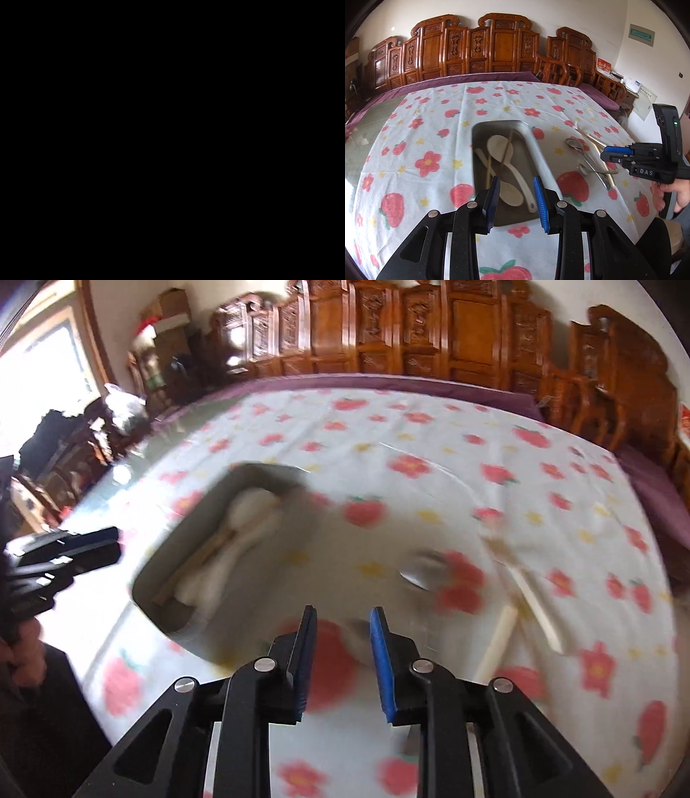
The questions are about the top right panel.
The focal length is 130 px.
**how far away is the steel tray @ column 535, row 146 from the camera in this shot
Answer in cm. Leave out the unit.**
25.5

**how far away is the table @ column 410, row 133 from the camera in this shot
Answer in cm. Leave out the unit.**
29.1

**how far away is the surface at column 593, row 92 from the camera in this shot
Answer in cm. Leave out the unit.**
104.7

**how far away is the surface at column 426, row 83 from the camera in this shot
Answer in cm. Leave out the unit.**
85.5

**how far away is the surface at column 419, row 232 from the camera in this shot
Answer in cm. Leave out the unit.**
4.8

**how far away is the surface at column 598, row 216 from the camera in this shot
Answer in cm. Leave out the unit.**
6.0

